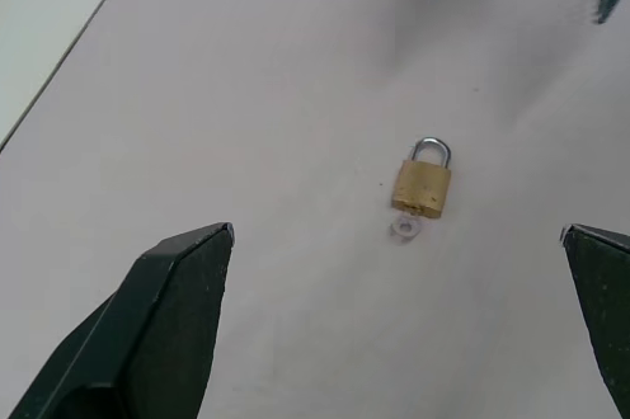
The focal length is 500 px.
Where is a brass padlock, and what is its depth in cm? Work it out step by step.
Pixel: (423, 182)
Opposite edges: (401, 170), (449, 182)
Size in pixels = sqrt((449 - 401)^2 + (182 - 170)^2) = 49 px
Actual size: about 2.2 cm
Depth = focal length * actual size / size in pixels = 500 * 2.2 / 49 = 22.4 cm
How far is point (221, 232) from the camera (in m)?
0.099
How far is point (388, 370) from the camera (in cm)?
18.7
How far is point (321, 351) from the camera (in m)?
0.193
